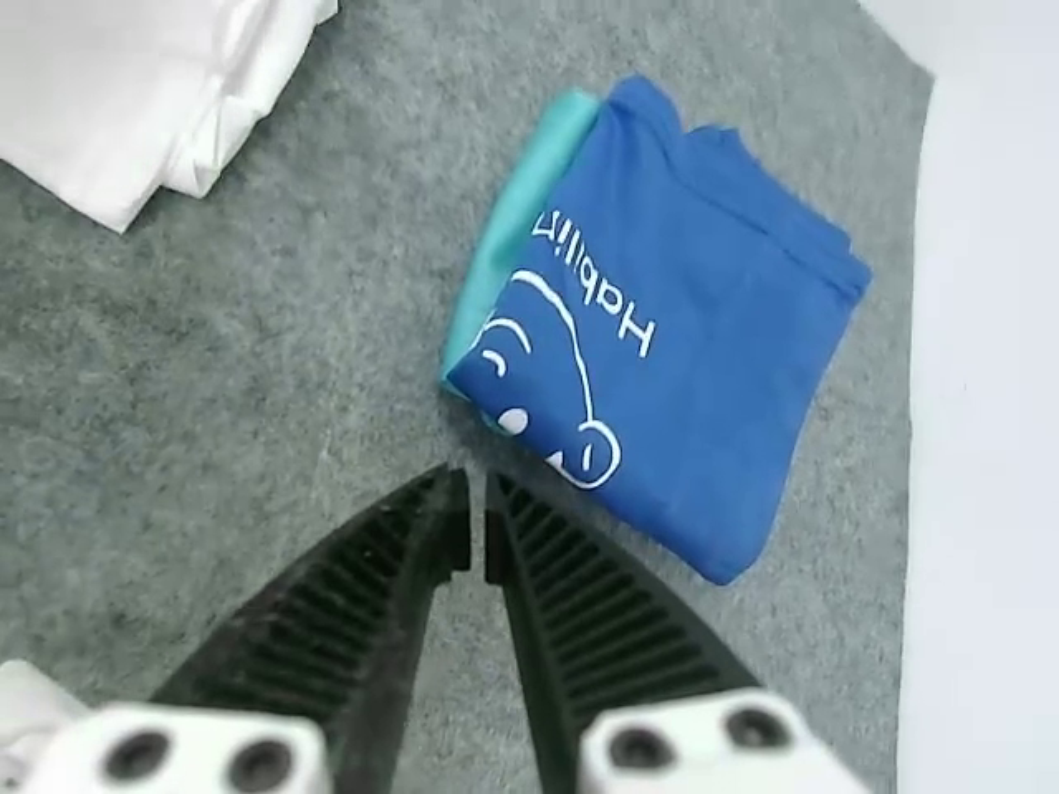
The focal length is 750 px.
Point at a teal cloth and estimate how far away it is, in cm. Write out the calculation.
Pixel: (568, 119)
Edge pixels: (485, 225), (524, 244)
Span in pixels = √((524 - 485)² + (244 - 225)²) = 43 px
Physical span ≈ 1.8 cm
Depth = focal length · physical span / span in pixels = 750 · 1.8 / 43 = 31.4 cm
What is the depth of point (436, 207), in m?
0.30
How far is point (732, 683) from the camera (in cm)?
8.6
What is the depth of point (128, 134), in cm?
23.2
